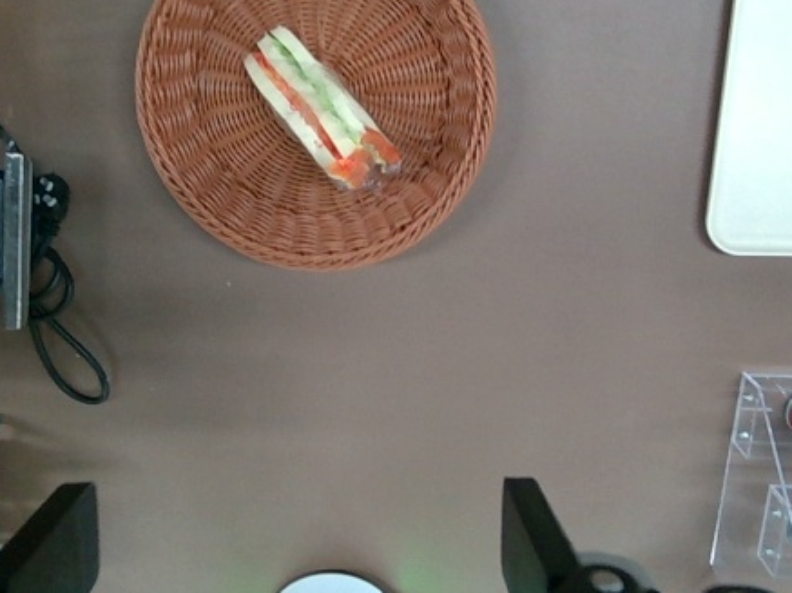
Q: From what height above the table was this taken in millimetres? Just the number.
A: 632
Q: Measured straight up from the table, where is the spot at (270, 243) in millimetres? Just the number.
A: 42
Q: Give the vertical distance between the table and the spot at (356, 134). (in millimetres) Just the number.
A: 103
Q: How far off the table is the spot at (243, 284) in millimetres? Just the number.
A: 0
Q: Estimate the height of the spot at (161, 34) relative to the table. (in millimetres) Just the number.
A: 41
